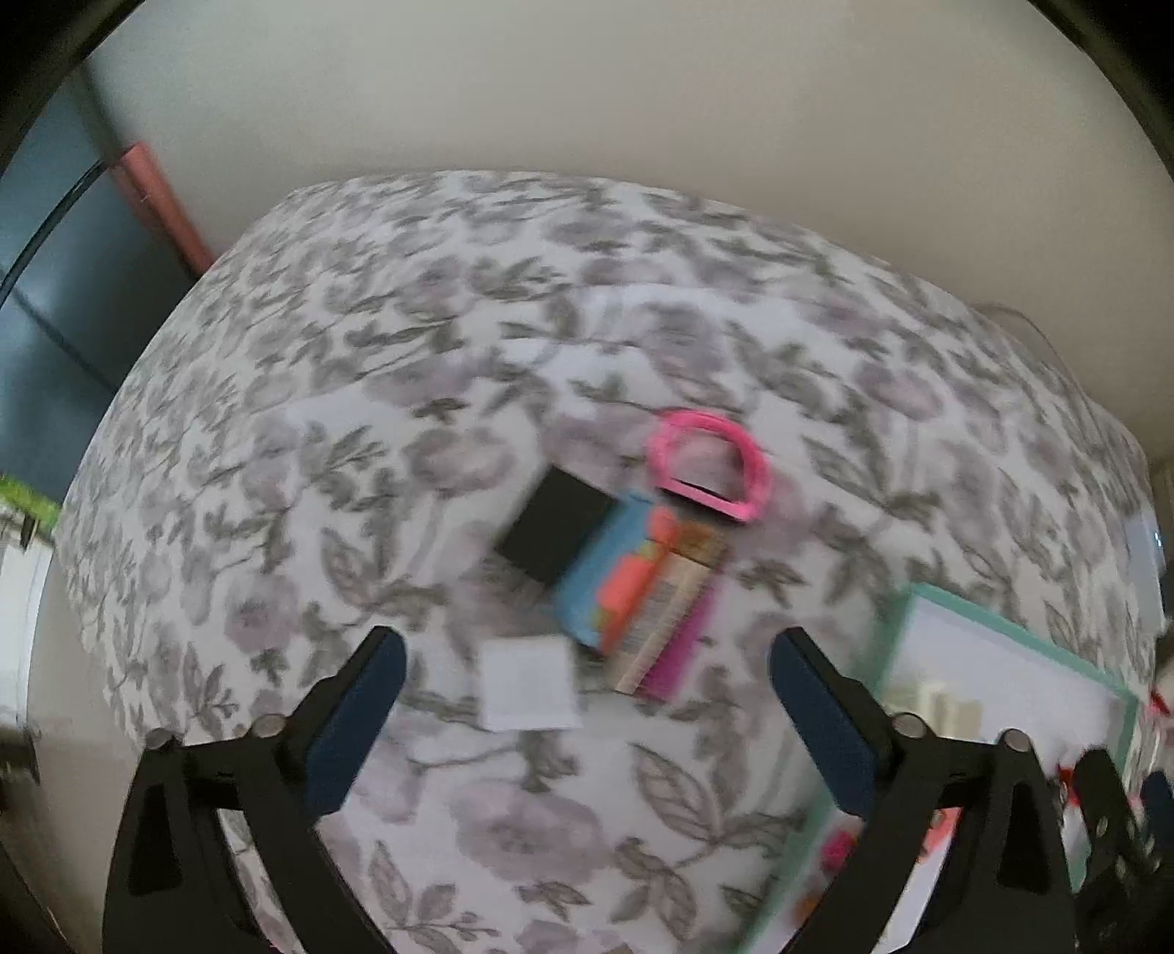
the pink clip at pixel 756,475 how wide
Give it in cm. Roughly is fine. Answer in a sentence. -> From the image, the width of the pink clip at pixel 756,475 is estimated at 7cm.
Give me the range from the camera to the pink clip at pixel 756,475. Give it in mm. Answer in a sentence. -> Looking through the camera, the pink clip at pixel 756,475 is about 214mm away.
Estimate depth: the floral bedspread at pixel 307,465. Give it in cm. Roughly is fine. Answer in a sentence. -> The distance from the camera to the floral bedspread at pixel 307,465 is 27cm.
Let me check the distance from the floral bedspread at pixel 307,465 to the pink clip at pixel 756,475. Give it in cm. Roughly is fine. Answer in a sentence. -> The estimated distance from the pink clip at pixel 756,475 to the floral bedspread at pixel 307,465 is 28cm.
